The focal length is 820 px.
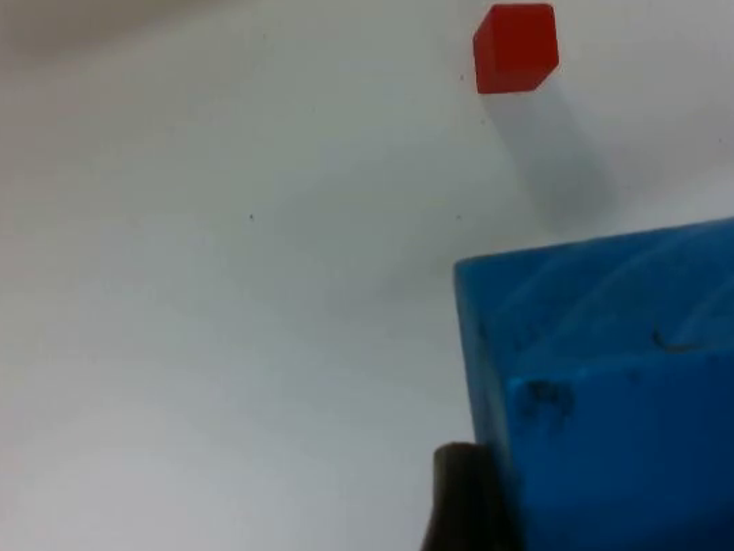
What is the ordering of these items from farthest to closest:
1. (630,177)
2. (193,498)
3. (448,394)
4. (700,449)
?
(630,177) > (448,394) > (193,498) > (700,449)

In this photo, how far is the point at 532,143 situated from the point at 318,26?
11.1cm

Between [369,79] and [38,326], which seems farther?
[369,79]

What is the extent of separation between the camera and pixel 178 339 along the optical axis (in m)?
0.34

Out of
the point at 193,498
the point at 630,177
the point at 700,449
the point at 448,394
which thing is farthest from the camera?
the point at 630,177

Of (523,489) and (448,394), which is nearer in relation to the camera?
(523,489)

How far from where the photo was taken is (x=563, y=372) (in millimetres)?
88

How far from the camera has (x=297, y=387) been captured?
34.6cm

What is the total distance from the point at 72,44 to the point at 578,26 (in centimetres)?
23.0

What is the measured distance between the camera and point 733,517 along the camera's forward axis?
8.9cm

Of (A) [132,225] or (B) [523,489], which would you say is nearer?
(B) [523,489]

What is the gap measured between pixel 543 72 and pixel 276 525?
223mm

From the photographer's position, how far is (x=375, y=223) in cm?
36.3

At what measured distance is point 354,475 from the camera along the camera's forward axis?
1.127 ft

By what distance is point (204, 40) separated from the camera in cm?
36.4

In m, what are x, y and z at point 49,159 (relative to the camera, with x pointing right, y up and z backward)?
(-0.132, 0.048, -0.345)

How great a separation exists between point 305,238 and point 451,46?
11.3 centimetres

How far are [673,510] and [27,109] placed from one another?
0.33 metres

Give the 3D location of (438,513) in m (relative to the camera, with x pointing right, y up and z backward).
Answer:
(0.008, -0.027, -0.095)

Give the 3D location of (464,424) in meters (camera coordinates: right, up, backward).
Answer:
(0.042, -0.064, -0.354)

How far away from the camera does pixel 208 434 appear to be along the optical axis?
0.34 m

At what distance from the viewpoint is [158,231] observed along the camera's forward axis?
0.35 m

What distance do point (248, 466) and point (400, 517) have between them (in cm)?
6.7
